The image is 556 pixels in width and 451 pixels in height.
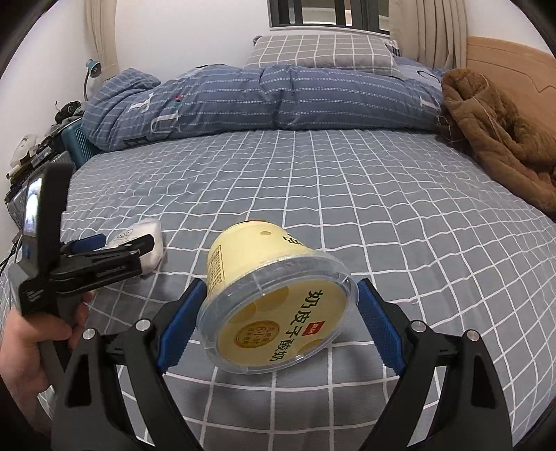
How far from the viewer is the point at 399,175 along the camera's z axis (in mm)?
371

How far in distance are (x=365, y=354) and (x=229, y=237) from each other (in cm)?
14.5

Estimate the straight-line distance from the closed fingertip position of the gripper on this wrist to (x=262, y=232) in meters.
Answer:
0.041

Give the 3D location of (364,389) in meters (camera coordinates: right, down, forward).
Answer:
(0.065, 0.130, 0.124)

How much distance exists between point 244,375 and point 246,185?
30.1 centimetres

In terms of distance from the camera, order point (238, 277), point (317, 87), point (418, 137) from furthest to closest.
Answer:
point (418, 137), point (317, 87), point (238, 277)

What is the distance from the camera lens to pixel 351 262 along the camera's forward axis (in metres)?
0.223

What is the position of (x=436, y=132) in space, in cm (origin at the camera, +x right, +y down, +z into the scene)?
(60.2, -36.8, 61.9)

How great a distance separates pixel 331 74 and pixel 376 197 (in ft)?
1.625

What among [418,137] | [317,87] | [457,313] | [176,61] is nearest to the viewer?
[457,313]

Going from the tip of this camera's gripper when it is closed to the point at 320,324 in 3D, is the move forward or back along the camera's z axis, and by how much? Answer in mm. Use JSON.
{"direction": "back", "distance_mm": 33}

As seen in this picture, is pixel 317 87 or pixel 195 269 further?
pixel 317 87

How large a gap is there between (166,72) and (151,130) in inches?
21.82

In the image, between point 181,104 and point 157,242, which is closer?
point 157,242

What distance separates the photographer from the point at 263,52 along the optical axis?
0.682 meters

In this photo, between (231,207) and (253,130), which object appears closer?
(231,207)

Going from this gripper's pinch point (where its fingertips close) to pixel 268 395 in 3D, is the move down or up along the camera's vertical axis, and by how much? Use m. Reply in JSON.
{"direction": "down", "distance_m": 0.091}

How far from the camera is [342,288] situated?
0.088 m

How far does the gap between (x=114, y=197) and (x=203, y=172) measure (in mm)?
235

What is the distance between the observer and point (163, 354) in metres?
0.051

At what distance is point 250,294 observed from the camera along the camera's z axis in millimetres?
71

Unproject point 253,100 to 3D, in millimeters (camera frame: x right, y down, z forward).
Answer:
(-89, -383, 569)

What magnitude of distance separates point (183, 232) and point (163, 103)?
0.635 m

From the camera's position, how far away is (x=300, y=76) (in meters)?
0.545

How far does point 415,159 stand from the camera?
0.448 metres

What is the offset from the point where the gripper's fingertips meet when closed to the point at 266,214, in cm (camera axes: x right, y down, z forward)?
(-2.4, -5.3, 16.6)

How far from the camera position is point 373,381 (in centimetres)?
12.8
